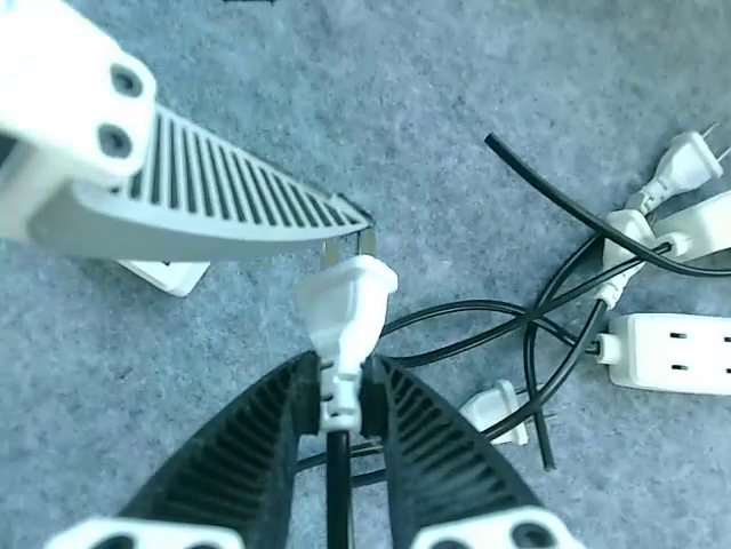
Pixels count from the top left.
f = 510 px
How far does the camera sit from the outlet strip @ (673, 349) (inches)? 7.6 inches from the camera.
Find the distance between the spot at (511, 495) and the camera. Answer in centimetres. It's 8.3 centimetres away.
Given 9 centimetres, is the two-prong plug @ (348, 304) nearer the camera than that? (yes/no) No.
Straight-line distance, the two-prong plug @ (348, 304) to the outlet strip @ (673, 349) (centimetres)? My estimate is 13.7 centimetres.
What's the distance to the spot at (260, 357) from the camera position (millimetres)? I'd estimate 196 millimetres.
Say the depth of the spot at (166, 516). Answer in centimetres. The camera is 7.7 centimetres from the spot at (166, 516).
